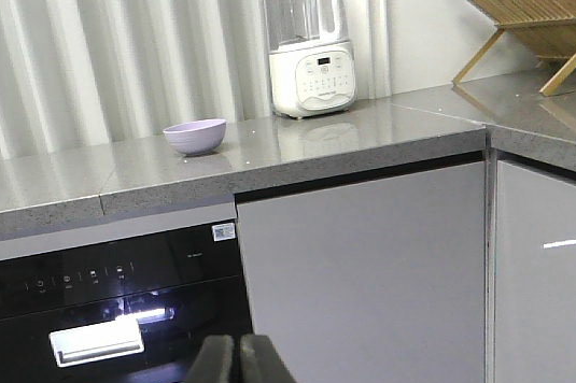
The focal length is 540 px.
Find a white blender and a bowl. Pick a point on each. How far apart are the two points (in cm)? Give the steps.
White blender: pixel (310, 48), depth ~ 130.5 cm
Bowl: pixel (193, 139), depth ~ 108.4 cm
Gap across the image ~ 37.1 cm
Depth gap = 130.5 - 108.4 = 22.1 cm
Total distance = sqrt(gap across the image**2 + depth gap**2) = sqrt(37.1**2 + 22.1**2) = 43.2 cm
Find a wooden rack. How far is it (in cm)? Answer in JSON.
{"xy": [547, 26], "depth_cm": 126.8}
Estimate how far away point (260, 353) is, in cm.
10.8
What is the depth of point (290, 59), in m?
1.320
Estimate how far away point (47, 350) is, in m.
1.030
